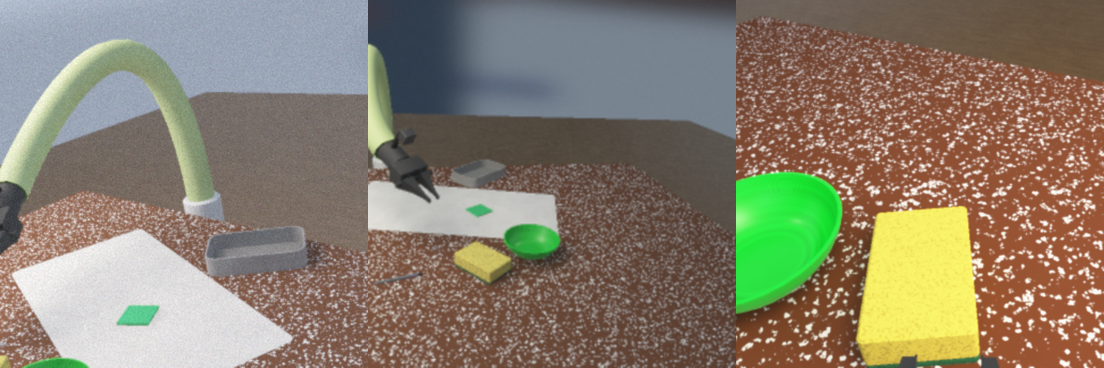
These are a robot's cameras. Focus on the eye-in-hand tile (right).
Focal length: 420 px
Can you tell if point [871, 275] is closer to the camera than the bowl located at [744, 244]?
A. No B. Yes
B
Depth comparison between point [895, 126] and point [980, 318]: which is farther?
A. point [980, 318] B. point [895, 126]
B
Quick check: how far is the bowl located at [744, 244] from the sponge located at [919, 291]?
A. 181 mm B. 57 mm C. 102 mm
A
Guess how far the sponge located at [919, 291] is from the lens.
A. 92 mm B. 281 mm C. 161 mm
B
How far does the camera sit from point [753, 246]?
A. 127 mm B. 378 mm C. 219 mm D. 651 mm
B
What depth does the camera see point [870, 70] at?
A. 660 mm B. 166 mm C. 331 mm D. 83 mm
A
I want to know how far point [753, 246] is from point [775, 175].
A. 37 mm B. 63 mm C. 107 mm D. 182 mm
B
